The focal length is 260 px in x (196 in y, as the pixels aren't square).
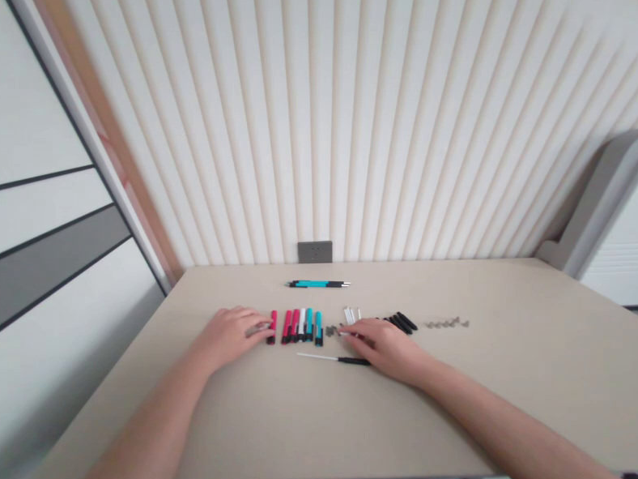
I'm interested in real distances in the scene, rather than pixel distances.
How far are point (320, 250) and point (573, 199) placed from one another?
630 mm

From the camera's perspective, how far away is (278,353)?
43.7cm

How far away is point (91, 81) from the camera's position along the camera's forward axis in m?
0.36

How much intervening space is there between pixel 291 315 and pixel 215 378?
17.2 centimetres

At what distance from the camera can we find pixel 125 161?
46.7cm

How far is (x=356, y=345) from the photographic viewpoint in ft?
1.37

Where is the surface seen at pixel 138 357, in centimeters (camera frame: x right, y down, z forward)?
(-30.4, 26.0, 44.3)

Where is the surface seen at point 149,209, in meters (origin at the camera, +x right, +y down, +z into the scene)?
(-0.383, -0.091, 0.552)

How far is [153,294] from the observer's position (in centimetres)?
65.6

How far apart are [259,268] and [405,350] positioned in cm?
42.7

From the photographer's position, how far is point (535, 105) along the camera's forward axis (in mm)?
467

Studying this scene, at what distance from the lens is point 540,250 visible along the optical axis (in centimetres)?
73.6

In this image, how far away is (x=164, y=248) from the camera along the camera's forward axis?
0.63 meters

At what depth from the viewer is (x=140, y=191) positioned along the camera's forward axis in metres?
0.52

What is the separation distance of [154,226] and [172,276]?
205 mm

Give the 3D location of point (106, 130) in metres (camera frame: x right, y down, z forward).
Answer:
(-0.384, -0.261, 0.420)
